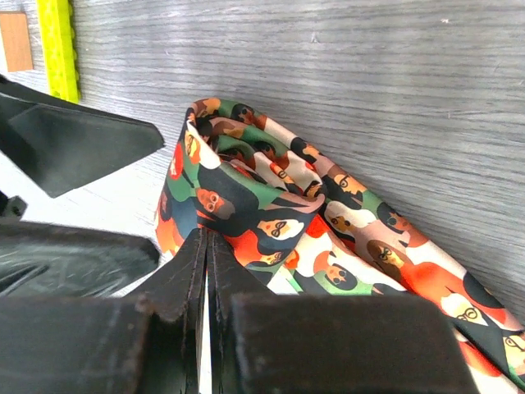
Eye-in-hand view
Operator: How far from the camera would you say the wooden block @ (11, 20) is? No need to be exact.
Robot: Around 31 centimetres.
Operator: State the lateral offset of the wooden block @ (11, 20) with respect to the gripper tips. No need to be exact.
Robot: For the wooden block @ (11, 20): 18 centimetres left.
